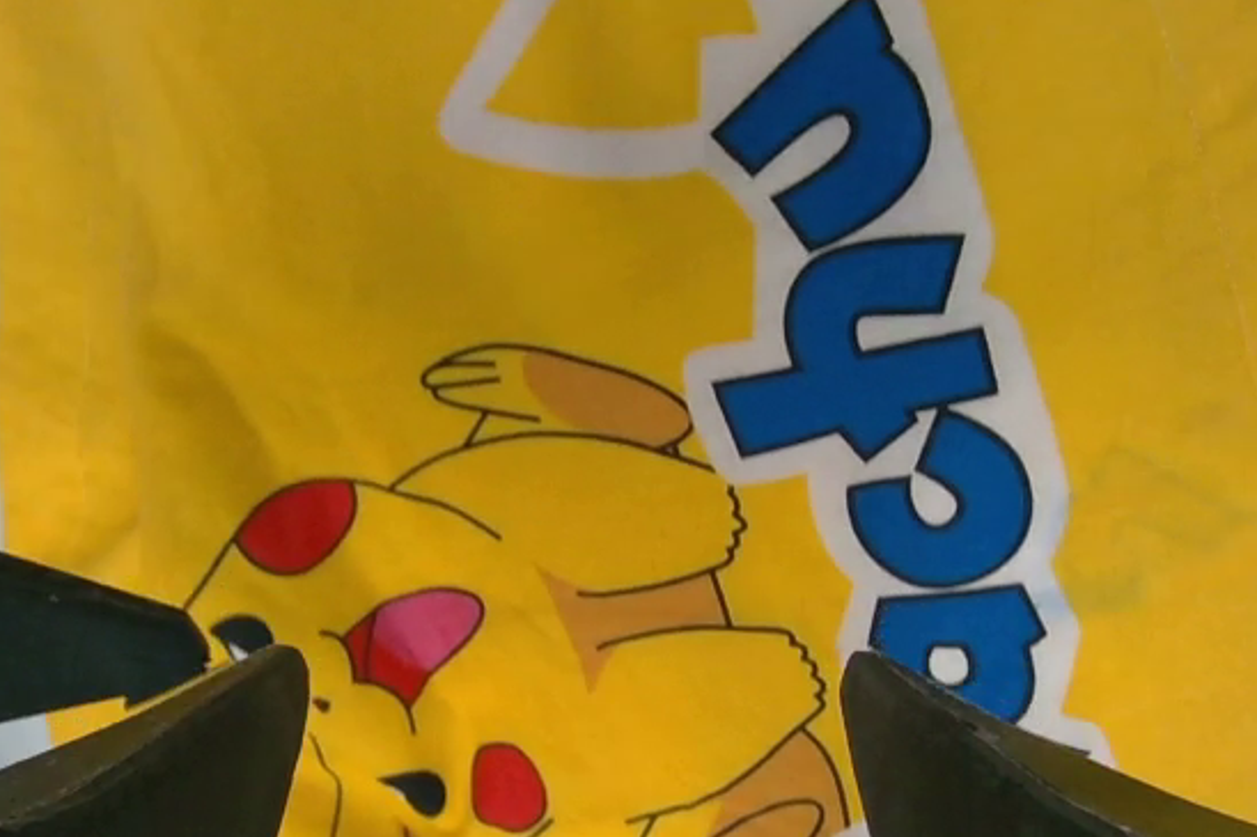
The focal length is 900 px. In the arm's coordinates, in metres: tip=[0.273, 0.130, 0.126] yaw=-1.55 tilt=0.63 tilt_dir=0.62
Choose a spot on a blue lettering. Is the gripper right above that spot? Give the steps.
Blue lettering: pixel (849, 74)
Spot straight below the gripper: (735, 488)
Gap right in the image: about 0.021 m
Gap up in the image: about 0.101 m
Image right, in the arm's axes = (cos(yaw), sin(yaw)) = (cos(-1.55), sin(-1.55)) = (0.021, -1.000)
Image up, in the arm's axes = (-sin(yaw), cos(yaw)) = (1.000, 0.021)
Move = gap right * image right + gap up * image up = 0.021 * (0.021, -1.000) + 0.101 * (1.000, 0.021) = (0.101, -0.019) m
New position = tip + move = (0.273, 0.130) + (0.101, -0.019) = (0.374, 0.111) m
Length of the move = sqrt(0.101^2 + (-0.019)^2) = 0.103 m
Lined up (within 0.02 m)? 0.103 >= 0.02, so no
